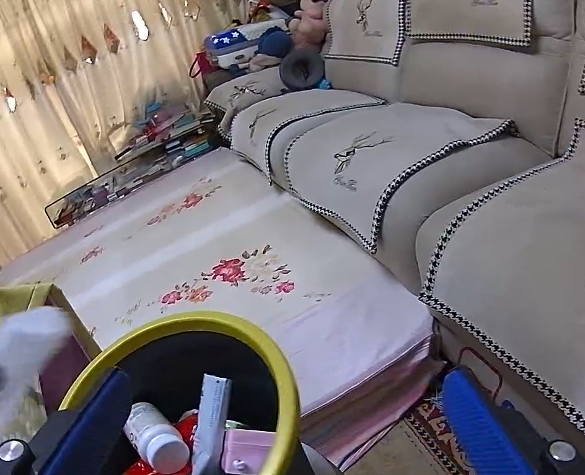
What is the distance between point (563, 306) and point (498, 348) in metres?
0.145

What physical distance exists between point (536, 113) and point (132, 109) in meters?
2.544

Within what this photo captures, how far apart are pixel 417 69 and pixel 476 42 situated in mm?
321

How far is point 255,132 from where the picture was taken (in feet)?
5.351

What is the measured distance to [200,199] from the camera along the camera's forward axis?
1837 mm

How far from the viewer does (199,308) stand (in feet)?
3.740

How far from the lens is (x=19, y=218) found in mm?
2368

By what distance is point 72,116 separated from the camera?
2347 millimetres

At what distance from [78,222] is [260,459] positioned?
2.471 metres

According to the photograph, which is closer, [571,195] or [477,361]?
[571,195]

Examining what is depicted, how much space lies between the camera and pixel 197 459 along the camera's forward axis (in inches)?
11.44

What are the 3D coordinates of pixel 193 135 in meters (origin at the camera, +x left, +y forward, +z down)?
(0.666, 2.456, -0.693)

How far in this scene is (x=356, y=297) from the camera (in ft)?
3.250

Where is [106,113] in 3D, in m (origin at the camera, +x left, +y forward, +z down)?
(1.347, 2.457, -0.930)

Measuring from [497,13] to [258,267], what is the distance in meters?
1.136

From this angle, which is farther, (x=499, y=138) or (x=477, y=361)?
(x=499, y=138)

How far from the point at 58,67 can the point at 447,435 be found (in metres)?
2.970

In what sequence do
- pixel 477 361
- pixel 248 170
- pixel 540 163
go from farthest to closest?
pixel 248 170, pixel 540 163, pixel 477 361

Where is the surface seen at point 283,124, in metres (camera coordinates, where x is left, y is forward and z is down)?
(0.035, 1.471, -0.451)

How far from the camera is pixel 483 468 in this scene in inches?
2.92

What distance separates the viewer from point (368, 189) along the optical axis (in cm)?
92.6

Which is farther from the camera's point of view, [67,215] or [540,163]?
[67,215]

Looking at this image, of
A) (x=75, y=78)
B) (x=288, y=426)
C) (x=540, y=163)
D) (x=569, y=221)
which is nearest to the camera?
(x=288, y=426)
